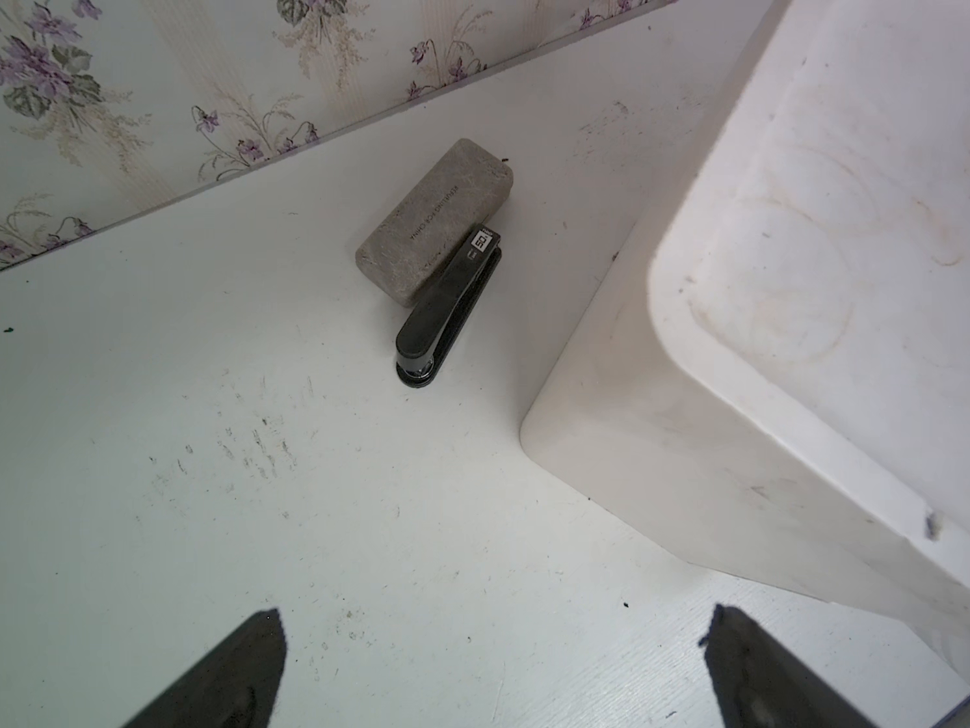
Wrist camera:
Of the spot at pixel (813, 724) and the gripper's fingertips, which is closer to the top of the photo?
the gripper's fingertips

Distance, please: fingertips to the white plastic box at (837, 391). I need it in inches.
4.6 inches

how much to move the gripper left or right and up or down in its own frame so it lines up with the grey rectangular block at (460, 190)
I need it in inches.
left by 1.4 inches, then up by 2.2 inches

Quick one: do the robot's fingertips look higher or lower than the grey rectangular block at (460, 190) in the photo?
lower

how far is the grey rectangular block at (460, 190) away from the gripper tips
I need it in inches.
15.2 inches

